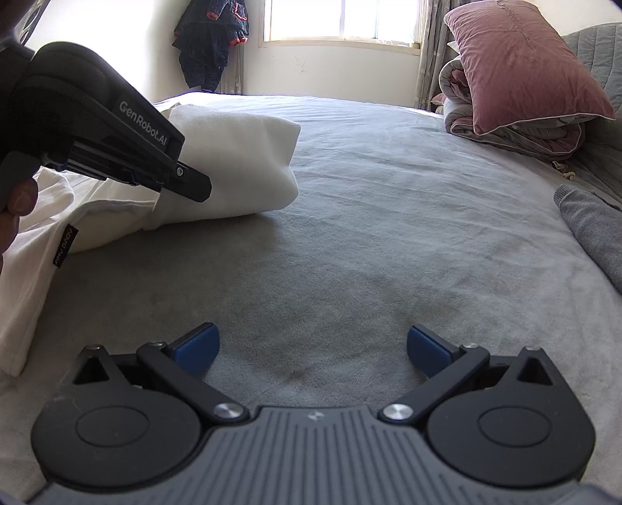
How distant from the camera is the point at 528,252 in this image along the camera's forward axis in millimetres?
221

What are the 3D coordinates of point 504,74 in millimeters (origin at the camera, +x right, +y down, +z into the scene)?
(456, -438, 473)

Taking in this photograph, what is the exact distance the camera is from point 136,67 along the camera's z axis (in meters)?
1.535

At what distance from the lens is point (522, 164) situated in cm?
50.0

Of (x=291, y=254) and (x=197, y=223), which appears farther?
(x=197, y=223)

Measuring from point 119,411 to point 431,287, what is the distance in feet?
0.569

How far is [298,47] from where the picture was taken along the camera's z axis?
2.016m

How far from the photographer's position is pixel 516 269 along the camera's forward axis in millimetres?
198

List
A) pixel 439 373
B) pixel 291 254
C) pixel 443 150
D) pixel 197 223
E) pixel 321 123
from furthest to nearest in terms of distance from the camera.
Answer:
pixel 321 123 > pixel 443 150 > pixel 197 223 > pixel 291 254 > pixel 439 373

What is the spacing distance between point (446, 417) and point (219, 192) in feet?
0.617

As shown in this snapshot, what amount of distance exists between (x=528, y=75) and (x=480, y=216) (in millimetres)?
520

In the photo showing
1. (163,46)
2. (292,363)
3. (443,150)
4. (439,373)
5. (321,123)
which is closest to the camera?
(439,373)

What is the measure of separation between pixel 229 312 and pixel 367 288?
0.082 meters

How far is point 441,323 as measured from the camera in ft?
0.484

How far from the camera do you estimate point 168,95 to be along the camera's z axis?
192.0 cm

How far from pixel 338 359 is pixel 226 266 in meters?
0.097

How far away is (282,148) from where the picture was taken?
0.223 metres

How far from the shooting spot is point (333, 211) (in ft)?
0.849

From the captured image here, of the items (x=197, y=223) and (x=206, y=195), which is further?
(x=197, y=223)

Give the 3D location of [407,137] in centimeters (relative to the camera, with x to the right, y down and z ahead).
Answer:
(19.6, -25.2, 54.7)

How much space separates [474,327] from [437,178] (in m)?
0.266

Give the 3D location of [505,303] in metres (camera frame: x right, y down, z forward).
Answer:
(0.128, 0.030, 0.161)

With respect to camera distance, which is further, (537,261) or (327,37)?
(327,37)
